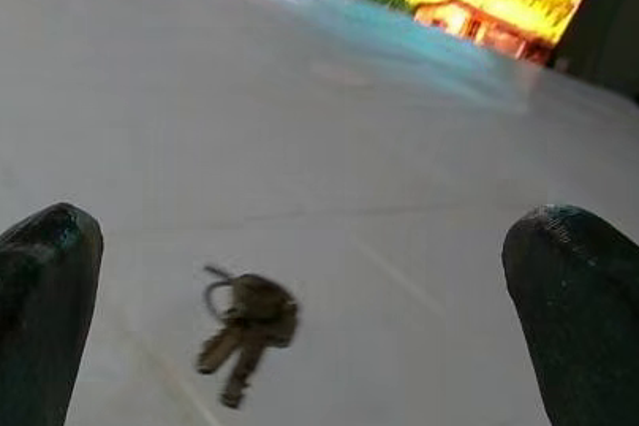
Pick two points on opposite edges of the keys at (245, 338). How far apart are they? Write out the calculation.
True size ≈ 2.4 cm
Edge pixels: (211, 336), (290, 342)
Size in the image = √((290 − 211)² + (342 − 336)²) = 79 px
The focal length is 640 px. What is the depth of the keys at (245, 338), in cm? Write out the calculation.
Distance = focal length × true size ÷ size in the image = 640 × 2.4 ÷ 79 = 19.4 cm
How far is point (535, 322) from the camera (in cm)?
9.4
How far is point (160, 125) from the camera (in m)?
0.297
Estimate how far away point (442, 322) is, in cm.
22.7
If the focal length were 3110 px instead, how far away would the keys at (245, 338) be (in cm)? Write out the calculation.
Distance = focal length × true size ÷ size in the image = 3110 × 2.4 ÷ 79 = 94.5 cm
